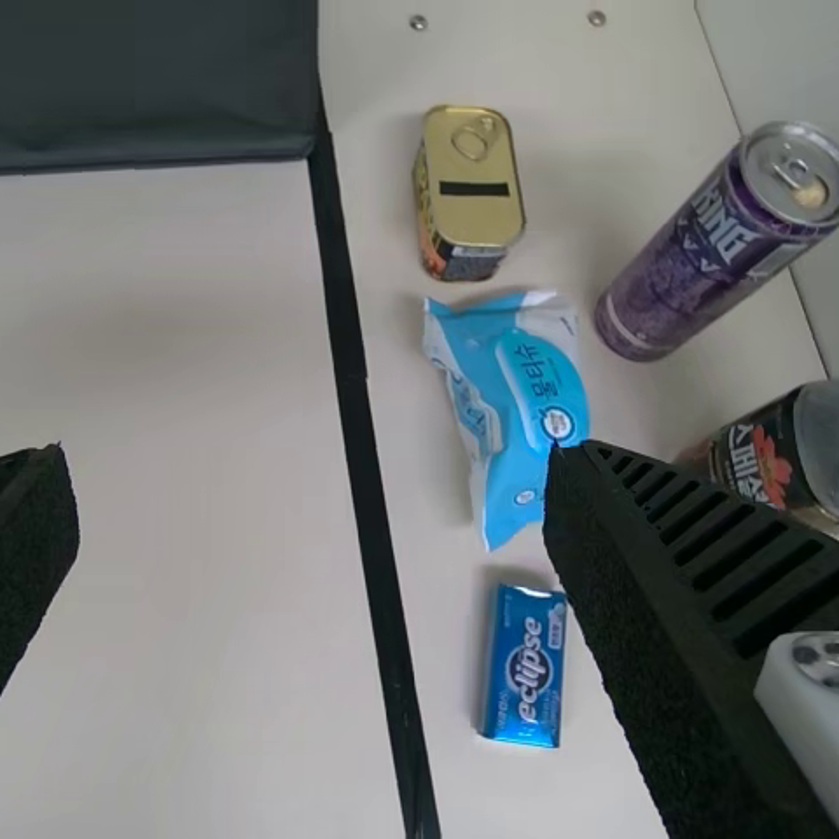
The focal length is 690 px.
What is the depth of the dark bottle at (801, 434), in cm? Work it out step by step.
Real size ≈ 5.5 cm
Edge pixels: (801, 387), (801, 509)
Size in the image = 509 − 387 = 122 px
Depth = focal length × real size / size in the image = 690 × 5.5 / 122 = 31.1 cm
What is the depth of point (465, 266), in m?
0.415
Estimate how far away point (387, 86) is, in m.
0.481
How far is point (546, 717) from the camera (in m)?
0.345
